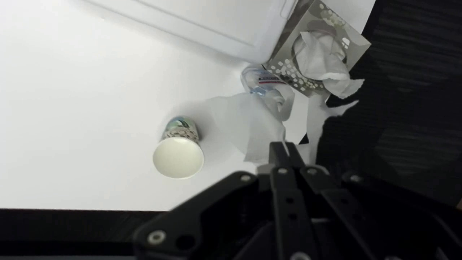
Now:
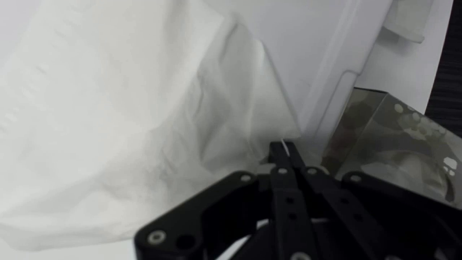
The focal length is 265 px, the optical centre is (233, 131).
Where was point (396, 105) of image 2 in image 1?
[320, 4]
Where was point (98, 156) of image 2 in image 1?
[173, 16]
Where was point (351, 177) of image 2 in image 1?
on the gripper
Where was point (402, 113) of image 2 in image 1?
[323, 9]
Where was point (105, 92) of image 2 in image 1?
out of view
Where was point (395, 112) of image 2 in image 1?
[319, 8]
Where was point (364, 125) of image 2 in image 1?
[303, 14]
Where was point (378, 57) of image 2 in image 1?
out of view
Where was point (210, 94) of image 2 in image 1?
out of view
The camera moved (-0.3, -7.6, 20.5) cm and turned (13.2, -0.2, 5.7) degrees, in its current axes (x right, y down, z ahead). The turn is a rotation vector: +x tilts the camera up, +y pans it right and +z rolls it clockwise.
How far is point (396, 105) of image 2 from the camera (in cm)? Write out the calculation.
Same point in image 1: (320, 4)
Lens distortion: small
Without the rotation = (320, 4) rotated by (-13.2, 0.2, -5.7) degrees = (305, 65)
Disparity in x = 305 - 396 = -91 px
Pixels from centre = 305 - 233 = 72 px
Depth = (focal length * move right - pixels from centre * move ahead) / disparity = (265 * (-0.3) - 72 * 20.5) / (-91) = (-79.5 - 1476) / (-91) = -1555.5 / (-91) = 17.1 cm
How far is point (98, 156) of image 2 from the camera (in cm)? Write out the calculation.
Same point in image 1: (173, 16)
Lens distortion: small
Without the rotation = (173, 16) rotated by (-13.2, 0.2, -5.7) degrees = (170, 89)
Disparity in x = 170 - 98 = 72 px
Pixels from centre = 170 - 233 = -63 px
Depth = (focal length * move right - pixels from centre * move ahead) / disparity = (265 * (-0.3) - (-63) * 20.5) / 72 = (-79.5 - (-1291.5)) / 72 = 1212 / 72 = 16.8 cm
